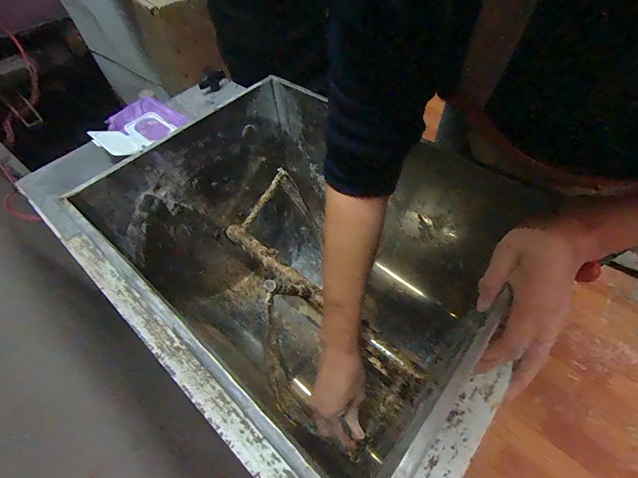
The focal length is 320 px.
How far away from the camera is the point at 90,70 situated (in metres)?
0.85

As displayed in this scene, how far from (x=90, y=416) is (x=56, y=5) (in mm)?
854

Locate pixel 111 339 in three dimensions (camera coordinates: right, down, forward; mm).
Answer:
(-456, 220, 692)

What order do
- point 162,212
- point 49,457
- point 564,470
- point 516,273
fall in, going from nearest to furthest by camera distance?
point 516,273 < point 162,212 < point 49,457 < point 564,470

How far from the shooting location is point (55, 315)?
2.017 feet

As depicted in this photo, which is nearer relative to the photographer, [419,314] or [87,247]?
[87,247]

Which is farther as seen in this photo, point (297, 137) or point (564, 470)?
point (564, 470)

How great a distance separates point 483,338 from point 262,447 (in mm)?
218

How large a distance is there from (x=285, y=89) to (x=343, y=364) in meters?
0.44

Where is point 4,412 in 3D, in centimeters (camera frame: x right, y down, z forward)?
(-55.2, 30.5, 55.4)

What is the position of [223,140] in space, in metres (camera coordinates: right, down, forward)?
(-0.161, -0.165, 0.528)

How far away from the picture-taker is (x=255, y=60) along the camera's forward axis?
0.64 metres

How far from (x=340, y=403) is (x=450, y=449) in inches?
6.29

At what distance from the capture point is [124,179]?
0.43m

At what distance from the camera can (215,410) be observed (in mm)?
303

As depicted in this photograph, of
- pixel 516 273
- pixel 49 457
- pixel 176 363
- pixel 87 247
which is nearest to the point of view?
pixel 516 273

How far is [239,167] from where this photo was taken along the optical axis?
59.1 centimetres

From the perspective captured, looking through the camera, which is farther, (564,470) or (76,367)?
(564,470)

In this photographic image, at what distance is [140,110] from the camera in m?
0.55

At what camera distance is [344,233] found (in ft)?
1.31

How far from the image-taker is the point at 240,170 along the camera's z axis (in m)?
0.59

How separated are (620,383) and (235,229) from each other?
1277 mm

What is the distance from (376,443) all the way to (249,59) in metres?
0.72
